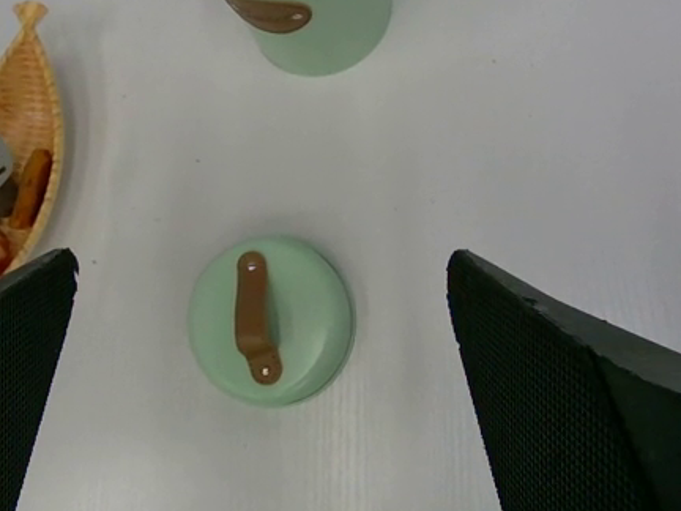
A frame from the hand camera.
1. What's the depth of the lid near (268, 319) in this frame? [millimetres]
Somewhere near 374 mm.
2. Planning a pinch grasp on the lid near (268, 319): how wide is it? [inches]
4.1 in
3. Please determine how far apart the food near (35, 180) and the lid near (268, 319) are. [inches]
Looks like 8.2 in.
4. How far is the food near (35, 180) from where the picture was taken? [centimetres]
It's about 45.5 cm away.
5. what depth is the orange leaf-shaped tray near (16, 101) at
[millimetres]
About 500 mm from the camera.
